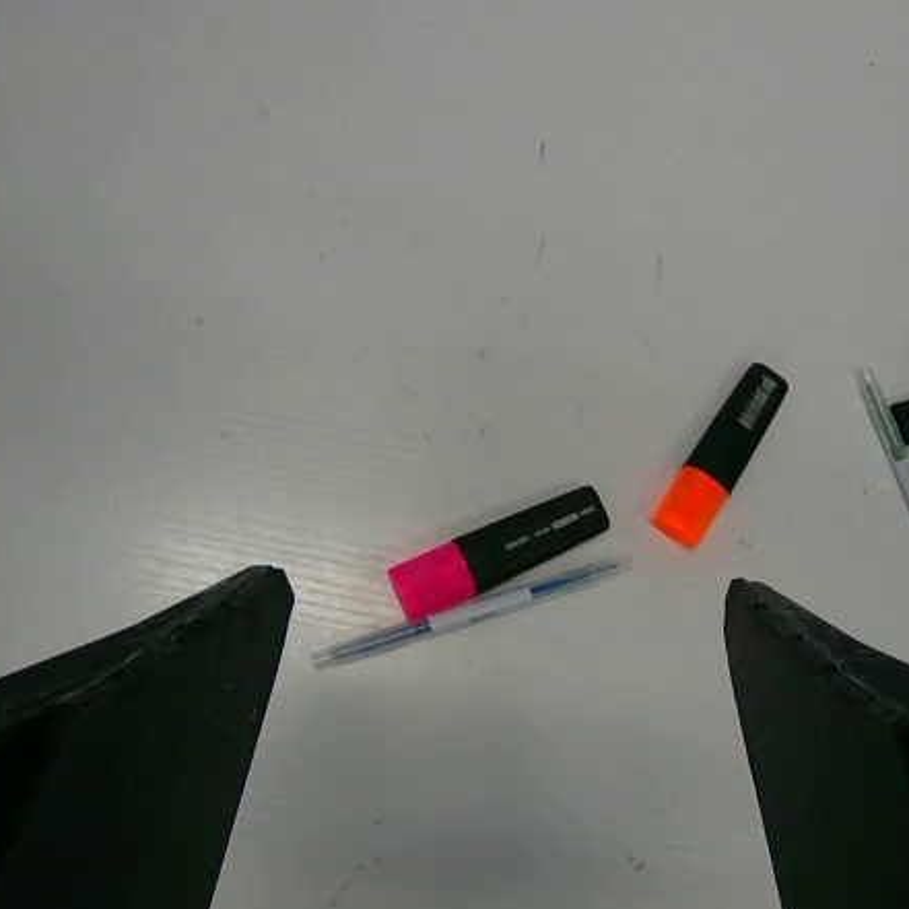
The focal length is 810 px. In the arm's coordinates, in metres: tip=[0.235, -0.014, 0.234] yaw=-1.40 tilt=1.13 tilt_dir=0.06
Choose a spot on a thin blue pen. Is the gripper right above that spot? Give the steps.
Thin blue pen: at (503, 602)
Going straight down, the gripper lands at: (411, 652)
Offset right in the picture ≈ 0.041 m
Offset up in the picture ≈ 0.023 m
Picture right, in the arm's axes = (cos(yaw), sin(yaw)) = (cos(-1.40), sin(-1.40)) = (0.170, -0.985)
Picture up, in the arm's axes = (-sin(yaw), cos(yaw)) = (0.985, 0.170)
Move = offset right × picture right + offset up × picture up = 0.041 × (0.170, -0.985) + 0.023 × (0.985, 0.170) = (0.030, -0.036) m
Goal = tip + move = (0.235, -0.014) + (0.030, -0.036) = (0.265, -0.050) m
Length of the move = √(0.030² + (-0.036)²) = 0.047 m
Lined up (within 0.02 m)? 0.047 ≥ 0.02, so no
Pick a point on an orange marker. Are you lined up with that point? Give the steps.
Orange marker: at (705, 483)
Going straight down, the gripper lands at: (411, 652)
Offset right in the picture ≈ 0.136 m
Offset up in the picture ≈ 0.082 m
Picture right, in the arm's axes = (cos(yaw), sin(yaw)) = (cos(-1.40), sin(-1.40)) = (0.170, -0.985)
Picture up, in the arm's axes = (-sin(yaw), cos(yaw)) = (0.985, 0.170)
Move = offset right × picture right + offset up × picture up = 0.136 × (0.170, -0.985) + 0.082 × (0.985, 0.170) = (0.104, -0.120) m
Goal = tip + move = (0.235, -0.014) + (0.104, -0.120) = (0.339, -0.134) m
Length of the move = √(0.104² + (-0.120)²) = 0.159 m
Lined up (within 0.02 m)? 0.159 ≥ 0.02, so no
